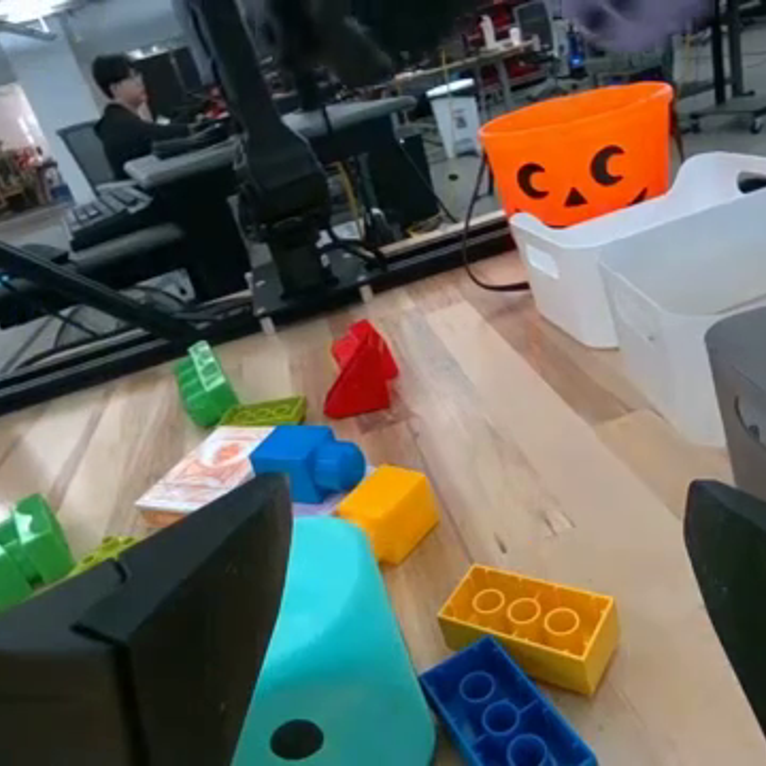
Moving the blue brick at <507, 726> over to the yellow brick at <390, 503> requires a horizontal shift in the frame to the left.
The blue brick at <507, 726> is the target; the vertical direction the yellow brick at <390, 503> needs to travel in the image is down.
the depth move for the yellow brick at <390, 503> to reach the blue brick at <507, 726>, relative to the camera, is closer
